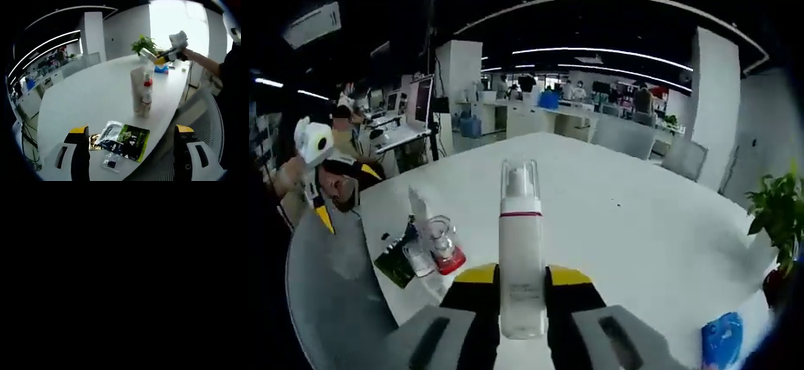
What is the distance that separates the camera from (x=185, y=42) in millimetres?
209

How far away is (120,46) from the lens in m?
2.58

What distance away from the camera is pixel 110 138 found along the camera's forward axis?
23.4 centimetres

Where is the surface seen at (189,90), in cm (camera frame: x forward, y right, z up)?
(162.8, 157.0, 7.5)

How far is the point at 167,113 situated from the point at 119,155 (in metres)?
0.24

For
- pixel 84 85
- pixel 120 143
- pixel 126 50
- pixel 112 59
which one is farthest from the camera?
pixel 112 59

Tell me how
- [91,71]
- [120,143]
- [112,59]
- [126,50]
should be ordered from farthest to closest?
1. [112,59]
2. [126,50]
3. [91,71]
4. [120,143]

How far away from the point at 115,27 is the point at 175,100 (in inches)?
123.08

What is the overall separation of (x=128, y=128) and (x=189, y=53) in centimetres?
38.5

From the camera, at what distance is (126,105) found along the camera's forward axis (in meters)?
0.36

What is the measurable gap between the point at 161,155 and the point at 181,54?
1.207 ft

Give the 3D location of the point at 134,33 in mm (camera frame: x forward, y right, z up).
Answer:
(2040, 208, 1886)

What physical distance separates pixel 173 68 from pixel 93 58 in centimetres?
181.2

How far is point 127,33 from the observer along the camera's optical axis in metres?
2.15

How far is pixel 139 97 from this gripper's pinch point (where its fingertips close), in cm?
13.9

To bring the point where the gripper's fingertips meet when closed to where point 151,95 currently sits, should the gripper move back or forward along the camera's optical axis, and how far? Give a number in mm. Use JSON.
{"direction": "forward", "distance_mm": 118}

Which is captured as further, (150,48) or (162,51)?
(162,51)

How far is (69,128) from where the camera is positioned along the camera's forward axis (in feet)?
0.84

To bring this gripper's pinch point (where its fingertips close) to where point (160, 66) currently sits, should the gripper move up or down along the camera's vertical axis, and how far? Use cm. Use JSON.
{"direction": "up", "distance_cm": 16.5}

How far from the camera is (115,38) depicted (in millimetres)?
2455

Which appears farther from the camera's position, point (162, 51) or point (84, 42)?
point (84, 42)

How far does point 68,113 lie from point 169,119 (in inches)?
18.98

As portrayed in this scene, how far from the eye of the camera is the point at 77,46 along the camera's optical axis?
3.67m

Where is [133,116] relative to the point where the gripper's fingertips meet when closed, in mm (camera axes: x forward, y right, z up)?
(184, 21, -45)

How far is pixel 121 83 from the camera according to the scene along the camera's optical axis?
53.9 centimetres

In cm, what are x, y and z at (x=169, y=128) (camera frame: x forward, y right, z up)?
(26.2, 16.2, -13.8)
